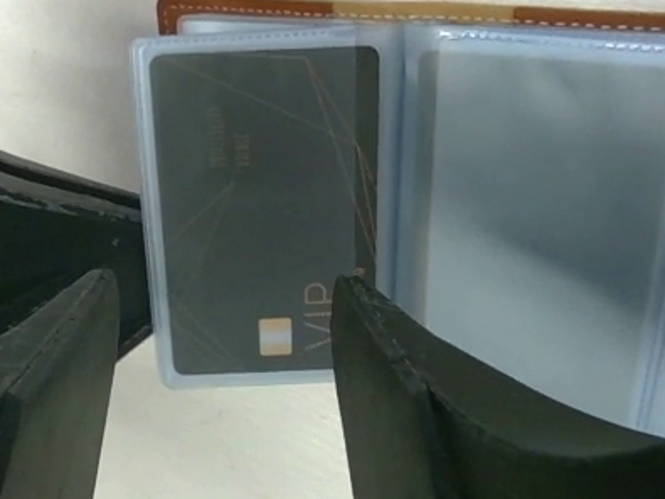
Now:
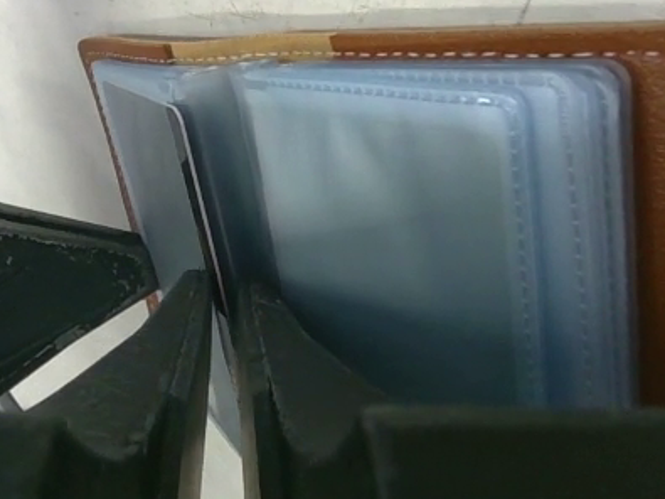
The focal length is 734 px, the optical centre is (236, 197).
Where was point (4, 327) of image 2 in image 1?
moved
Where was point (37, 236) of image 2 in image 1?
moved
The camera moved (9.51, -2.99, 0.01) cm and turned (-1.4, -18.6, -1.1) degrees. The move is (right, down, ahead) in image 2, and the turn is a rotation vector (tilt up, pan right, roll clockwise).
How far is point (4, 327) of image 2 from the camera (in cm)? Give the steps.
Match in image 1: it moved, so can't triangulate
Depth: about 18.0 cm
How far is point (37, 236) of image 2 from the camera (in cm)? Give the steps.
Match in image 1: it moved, so can't triangulate
Depth: about 18.1 cm
